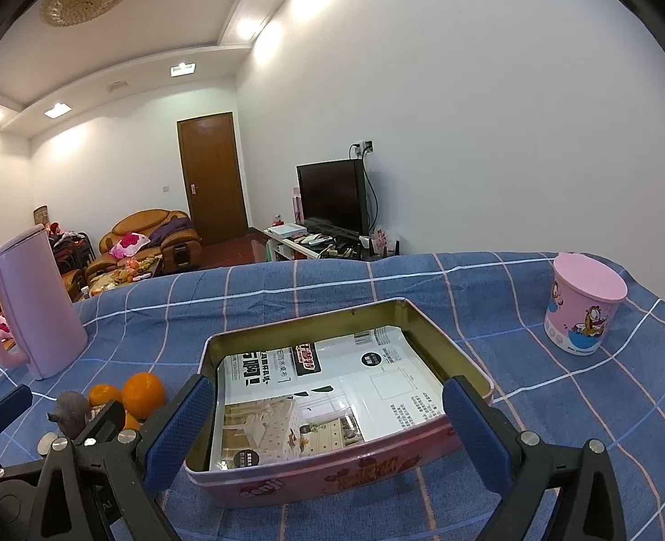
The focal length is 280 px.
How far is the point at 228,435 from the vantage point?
0.181m

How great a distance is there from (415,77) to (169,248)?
2.960m

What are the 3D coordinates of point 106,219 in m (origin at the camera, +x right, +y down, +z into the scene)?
(-3.329, -0.855, 3.062)

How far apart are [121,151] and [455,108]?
4.288 m

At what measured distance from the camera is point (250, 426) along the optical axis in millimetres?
193

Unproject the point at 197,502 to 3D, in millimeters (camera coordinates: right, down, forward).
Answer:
(-93, 156, 122)

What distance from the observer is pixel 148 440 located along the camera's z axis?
0.057 metres

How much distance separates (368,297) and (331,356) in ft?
0.275

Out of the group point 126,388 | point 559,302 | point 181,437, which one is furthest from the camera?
point 559,302

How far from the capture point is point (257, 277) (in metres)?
0.341

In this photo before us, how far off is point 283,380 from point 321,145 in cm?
208.6

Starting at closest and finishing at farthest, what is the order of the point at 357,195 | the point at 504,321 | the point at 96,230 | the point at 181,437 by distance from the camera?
the point at 181,437 → the point at 504,321 → the point at 357,195 → the point at 96,230

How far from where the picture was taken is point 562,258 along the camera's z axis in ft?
0.816

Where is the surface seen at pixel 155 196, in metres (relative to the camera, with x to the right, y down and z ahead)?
(-2.624, -1.173, 3.454)

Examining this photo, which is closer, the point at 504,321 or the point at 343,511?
the point at 343,511

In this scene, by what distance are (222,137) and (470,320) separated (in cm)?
456.2

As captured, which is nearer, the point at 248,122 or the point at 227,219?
the point at 248,122

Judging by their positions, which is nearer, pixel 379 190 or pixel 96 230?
pixel 379 190

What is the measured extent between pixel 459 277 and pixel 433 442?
0.720 ft

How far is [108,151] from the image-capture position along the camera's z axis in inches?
112.00

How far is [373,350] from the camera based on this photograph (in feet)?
0.893

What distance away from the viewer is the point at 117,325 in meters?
0.329

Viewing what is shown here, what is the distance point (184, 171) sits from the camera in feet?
11.924
